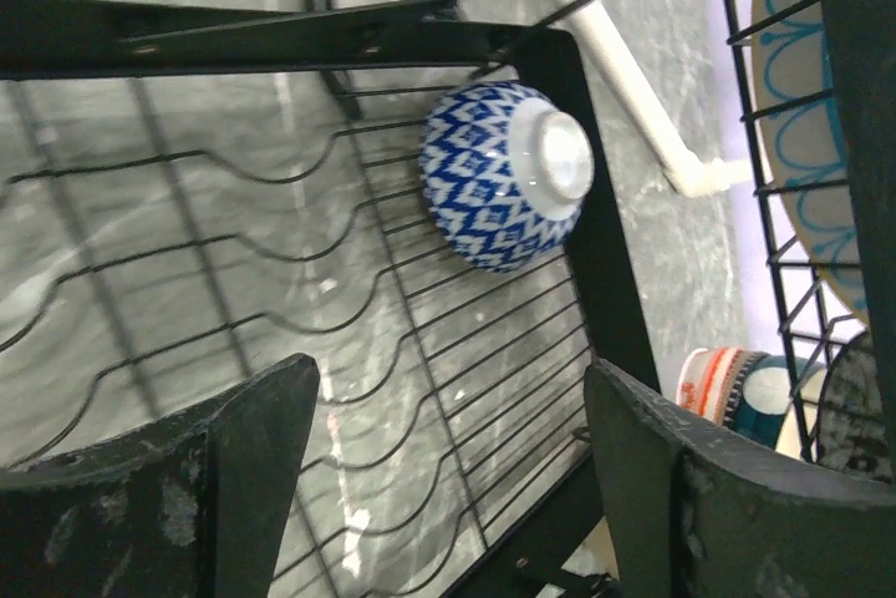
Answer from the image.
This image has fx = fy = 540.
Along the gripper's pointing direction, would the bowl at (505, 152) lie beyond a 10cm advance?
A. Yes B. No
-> A.
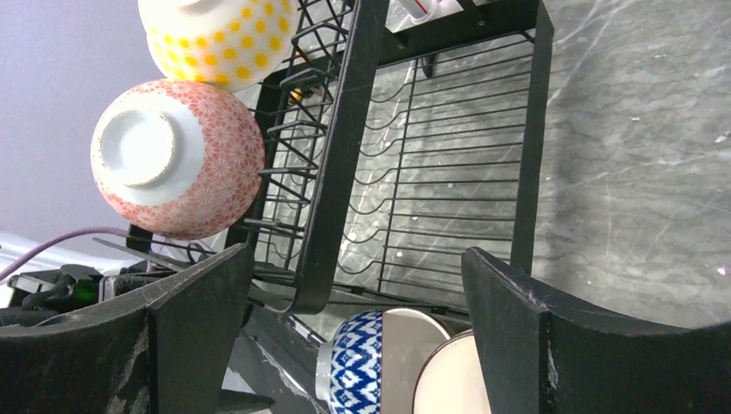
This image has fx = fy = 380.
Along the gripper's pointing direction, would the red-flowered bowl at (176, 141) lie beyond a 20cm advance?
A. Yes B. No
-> B.
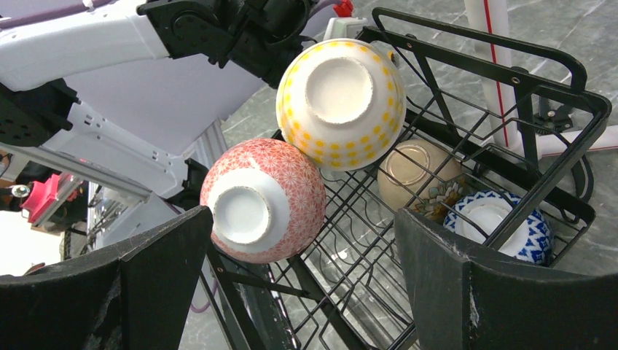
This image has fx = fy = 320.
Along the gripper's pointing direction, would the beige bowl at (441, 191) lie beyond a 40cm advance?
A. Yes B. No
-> B.
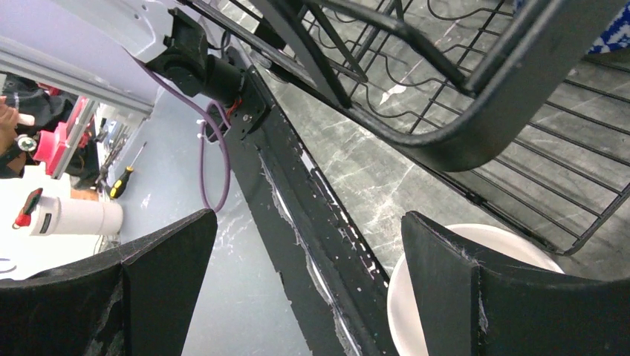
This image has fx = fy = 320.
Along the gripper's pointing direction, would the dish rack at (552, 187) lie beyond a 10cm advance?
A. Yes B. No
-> B.
